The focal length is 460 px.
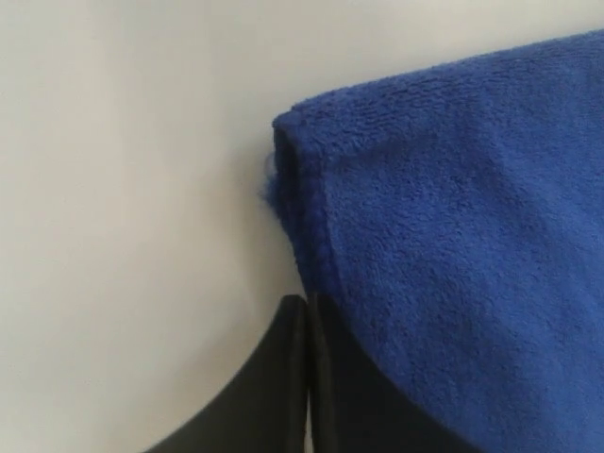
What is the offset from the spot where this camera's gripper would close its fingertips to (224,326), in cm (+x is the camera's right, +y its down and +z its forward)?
(-2.4, 0.3, 1.4)

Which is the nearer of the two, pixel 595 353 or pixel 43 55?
pixel 43 55

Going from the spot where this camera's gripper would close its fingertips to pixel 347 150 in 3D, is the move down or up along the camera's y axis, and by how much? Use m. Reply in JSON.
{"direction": "up", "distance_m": 0.046}

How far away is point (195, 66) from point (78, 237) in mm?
55

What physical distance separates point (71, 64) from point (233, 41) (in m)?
0.043

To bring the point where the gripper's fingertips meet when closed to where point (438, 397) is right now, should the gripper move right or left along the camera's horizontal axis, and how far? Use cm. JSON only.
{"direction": "right", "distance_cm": 3.9}

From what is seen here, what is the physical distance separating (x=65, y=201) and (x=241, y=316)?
5.6 centimetres

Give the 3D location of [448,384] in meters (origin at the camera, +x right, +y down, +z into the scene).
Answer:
(0.044, 0.054, 0.140)

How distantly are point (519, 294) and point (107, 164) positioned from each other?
0.131m

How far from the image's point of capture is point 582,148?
6.43 inches

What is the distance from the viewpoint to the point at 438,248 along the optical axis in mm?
138

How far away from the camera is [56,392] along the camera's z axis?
0.388 feet

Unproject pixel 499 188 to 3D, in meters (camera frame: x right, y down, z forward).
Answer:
(0.063, -0.006, 0.148)

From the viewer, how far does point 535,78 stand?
15.3 centimetres

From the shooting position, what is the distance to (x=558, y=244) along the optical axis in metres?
0.159

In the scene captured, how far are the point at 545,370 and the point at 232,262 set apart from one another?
11.0 cm

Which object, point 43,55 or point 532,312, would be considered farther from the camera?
point 532,312

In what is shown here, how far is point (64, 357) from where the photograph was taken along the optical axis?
119 mm

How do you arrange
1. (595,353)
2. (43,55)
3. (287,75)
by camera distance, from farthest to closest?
(595,353), (287,75), (43,55)

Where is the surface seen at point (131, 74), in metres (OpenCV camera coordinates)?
(-0.044, -0.034, 0.122)

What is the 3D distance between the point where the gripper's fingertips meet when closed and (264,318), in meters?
0.022

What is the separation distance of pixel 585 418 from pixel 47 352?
17.5cm

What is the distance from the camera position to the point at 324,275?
12.4 centimetres

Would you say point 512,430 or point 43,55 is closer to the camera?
point 43,55

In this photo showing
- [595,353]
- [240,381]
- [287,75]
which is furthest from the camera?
[595,353]

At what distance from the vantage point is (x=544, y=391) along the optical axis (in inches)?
6.13

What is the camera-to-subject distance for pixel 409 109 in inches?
5.11
